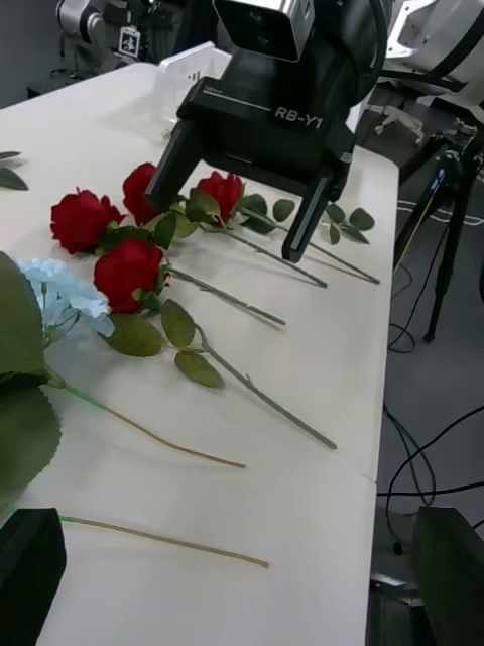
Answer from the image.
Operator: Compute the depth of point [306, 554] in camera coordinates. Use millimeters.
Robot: About 323 millimeters
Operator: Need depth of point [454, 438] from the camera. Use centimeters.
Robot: About 153.2 centimeters
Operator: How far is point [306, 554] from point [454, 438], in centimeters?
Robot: About 146.4 centimeters
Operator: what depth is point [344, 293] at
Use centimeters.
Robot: About 57.7 centimeters
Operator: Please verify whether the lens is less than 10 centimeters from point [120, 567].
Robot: No
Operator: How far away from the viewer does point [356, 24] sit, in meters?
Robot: About 0.243 meters
